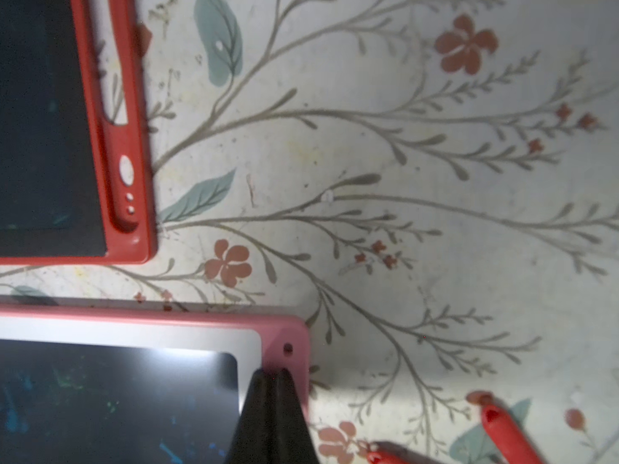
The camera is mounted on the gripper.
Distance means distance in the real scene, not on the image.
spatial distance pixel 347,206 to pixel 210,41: 6.0 cm
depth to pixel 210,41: 7.8 cm
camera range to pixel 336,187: 8.8 cm
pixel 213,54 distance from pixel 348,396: 11.3 cm
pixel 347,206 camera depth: 8.9 cm
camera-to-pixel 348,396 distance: 10.3 cm
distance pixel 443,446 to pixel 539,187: 8.6 cm
